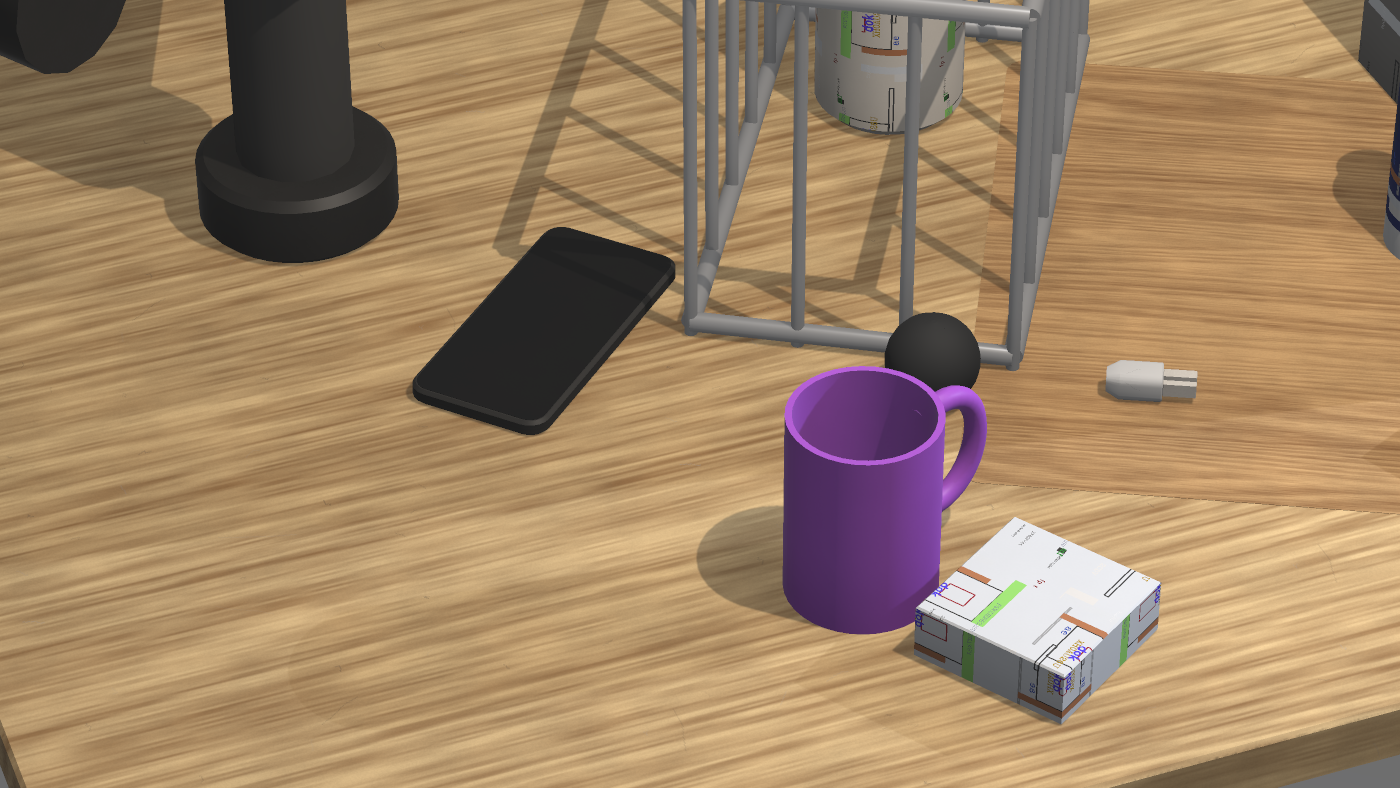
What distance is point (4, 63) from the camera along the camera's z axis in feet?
7.320

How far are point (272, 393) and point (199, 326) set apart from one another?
6.2 cm

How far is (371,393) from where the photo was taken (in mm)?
2019

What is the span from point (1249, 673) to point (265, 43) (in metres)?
0.536

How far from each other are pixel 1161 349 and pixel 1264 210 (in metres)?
0.123

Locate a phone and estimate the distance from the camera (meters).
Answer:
[544,330], 2.042 meters

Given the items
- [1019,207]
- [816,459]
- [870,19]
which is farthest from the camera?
[870,19]

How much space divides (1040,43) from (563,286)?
0.826 ft

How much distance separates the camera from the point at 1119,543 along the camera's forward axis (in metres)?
1.934

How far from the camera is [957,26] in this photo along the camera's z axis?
84.87 inches

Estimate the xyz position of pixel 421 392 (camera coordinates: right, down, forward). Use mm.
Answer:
(-124, -1, 2008)

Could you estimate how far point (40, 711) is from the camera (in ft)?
6.071

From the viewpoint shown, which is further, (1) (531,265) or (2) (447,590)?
(1) (531,265)

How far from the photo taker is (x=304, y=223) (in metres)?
2.080

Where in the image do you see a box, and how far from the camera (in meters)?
(1037, 619), 1.853 meters

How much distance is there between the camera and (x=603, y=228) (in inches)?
83.42

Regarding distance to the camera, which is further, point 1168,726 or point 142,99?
point 142,99

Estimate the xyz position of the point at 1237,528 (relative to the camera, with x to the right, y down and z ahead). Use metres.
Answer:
(0.232, 0.058, 1.942)

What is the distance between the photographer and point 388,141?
2116 millimetres
